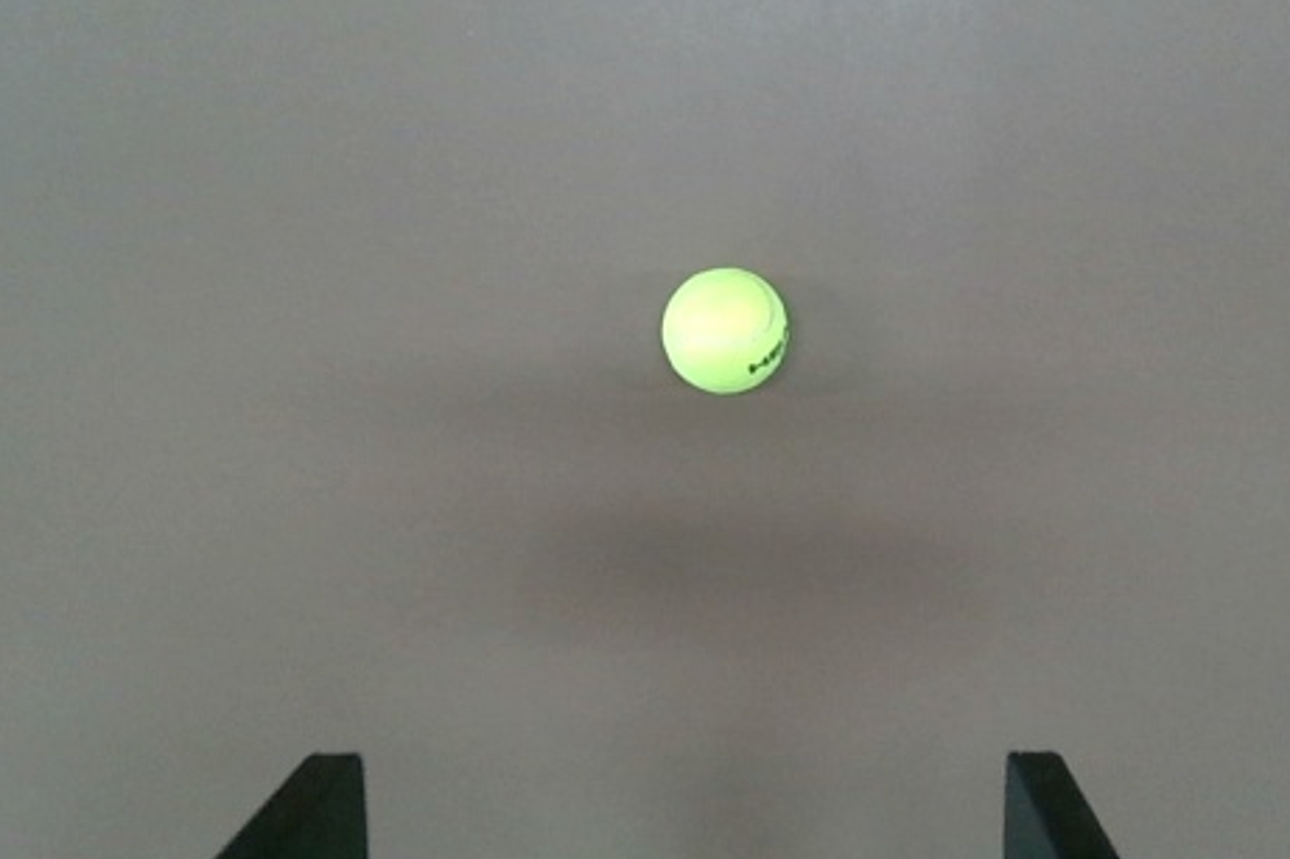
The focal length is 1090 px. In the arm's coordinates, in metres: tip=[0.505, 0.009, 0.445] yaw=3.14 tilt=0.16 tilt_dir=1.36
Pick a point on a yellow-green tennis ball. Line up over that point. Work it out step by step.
Yellow-green tennis ball: at (728, 317)
Spot straight below the gripper: (763, 294)
Error right in the image ≈ -0.017 m
Error up in the image ≈ -0.010 m
Image right, in the arm's axes = (cos(yaw), sin(yaw)) = (cos(3.14), sin(3.14)) = (-1.000, 0.002)
Image up, in the arm's axes = (-sin(yaw), cos(yaw)) = (-0.002, -1.000)
Move = error right × image right + error up × image up = -0.017 × (-1.000, 0.002) + (-0.010) × (-0.002, -1.000) = (0.017, 0.010) m
Goal = tip + move = (0.505, 0.009) + (0.017, 0.010) = (0.522, 0.019) m
Distance to move = √(0.017² + 0.010²) = 0.01972 m
Lined up to begin with (within 0.02 m)? 0.01972 < 0.02, so yes
